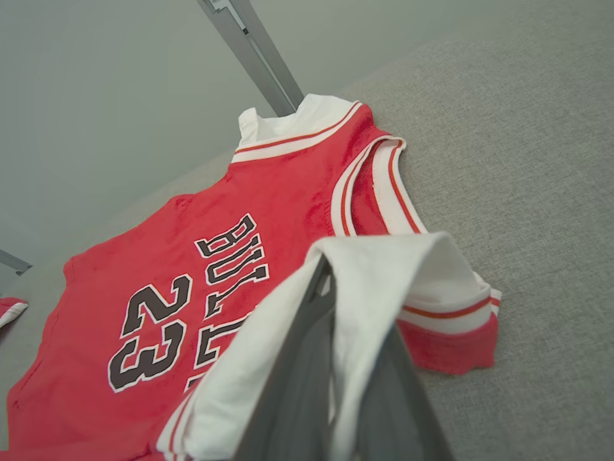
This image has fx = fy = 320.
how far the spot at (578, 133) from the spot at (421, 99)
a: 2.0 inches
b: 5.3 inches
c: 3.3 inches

b

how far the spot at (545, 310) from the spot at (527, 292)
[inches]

0.5 inches

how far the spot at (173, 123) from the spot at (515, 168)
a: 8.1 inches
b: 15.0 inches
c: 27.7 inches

c

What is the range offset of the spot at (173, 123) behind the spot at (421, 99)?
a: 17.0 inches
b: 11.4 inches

a

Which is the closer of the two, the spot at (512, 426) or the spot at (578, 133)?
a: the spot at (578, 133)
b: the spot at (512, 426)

b

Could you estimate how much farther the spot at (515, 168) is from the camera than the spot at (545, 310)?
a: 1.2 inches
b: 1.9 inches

b

